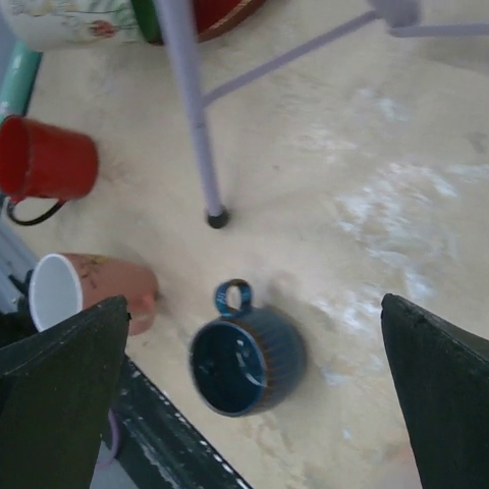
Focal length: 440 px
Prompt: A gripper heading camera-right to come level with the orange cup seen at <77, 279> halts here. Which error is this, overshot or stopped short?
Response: Overshot

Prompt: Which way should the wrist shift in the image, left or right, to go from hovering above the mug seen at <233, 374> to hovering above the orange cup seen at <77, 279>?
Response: Left

